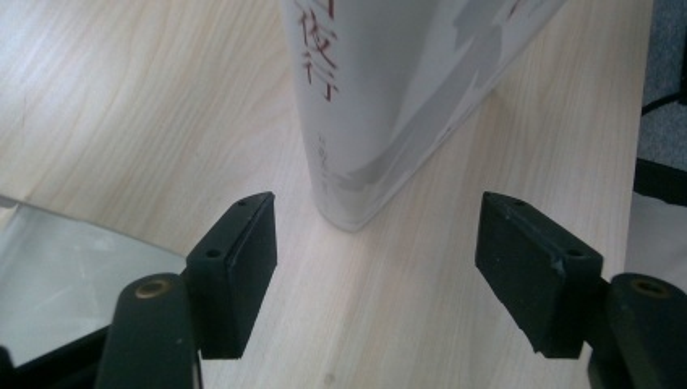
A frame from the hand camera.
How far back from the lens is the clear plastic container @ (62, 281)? Approx. 209 mm
